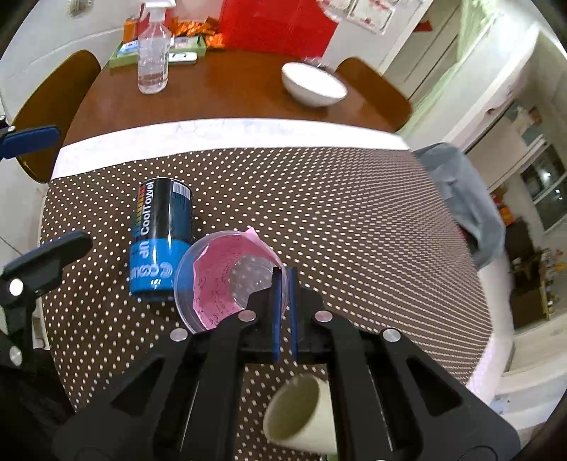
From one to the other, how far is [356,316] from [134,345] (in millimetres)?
262

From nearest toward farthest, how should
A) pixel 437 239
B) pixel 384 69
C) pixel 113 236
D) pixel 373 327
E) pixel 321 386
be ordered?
pixel 321 386, pixel 113 236, pixel 373 327, pixel 437 239, pixel 384 69

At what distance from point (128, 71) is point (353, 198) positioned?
0.622 m

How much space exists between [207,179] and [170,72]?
0.367 metres

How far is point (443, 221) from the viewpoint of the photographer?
44.4 centimetres

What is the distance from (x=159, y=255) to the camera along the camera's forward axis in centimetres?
15.3

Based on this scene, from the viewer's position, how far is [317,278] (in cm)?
26.1

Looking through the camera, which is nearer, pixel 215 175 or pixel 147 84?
pixel 215 175

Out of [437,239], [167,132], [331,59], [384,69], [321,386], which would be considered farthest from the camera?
[384,69]

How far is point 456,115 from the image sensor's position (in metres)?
1.369

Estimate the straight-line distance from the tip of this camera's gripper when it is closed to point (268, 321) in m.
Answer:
0.053

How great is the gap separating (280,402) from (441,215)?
0.527 m

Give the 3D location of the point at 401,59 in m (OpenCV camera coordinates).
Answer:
(1.113, -1.534, 1.446)

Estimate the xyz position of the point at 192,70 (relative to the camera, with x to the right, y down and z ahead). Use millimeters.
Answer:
(-228, -367, 414)

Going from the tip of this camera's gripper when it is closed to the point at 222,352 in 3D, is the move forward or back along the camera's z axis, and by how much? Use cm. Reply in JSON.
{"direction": "back", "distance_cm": 7.3}

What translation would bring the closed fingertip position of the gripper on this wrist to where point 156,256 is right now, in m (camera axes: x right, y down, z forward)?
(-0.104, -0.007, 0.023)

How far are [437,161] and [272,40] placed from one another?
0.737m

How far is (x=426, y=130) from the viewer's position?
66.61 inches

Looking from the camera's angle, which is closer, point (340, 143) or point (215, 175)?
point (215, 175)

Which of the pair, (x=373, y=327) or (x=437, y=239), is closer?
(x=373, y=327)

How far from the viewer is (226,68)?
458mm

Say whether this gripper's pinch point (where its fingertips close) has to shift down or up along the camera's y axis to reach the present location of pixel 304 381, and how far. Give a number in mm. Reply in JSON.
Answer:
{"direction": "down", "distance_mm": 125}

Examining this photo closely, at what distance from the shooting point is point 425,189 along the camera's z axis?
480mm

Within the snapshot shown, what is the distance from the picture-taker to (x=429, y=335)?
26.9cm

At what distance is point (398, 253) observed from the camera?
0.329 meters

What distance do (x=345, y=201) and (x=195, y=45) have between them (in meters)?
0.677

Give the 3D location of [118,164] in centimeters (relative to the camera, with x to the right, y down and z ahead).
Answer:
(-23.7, -7.8, 23.8)
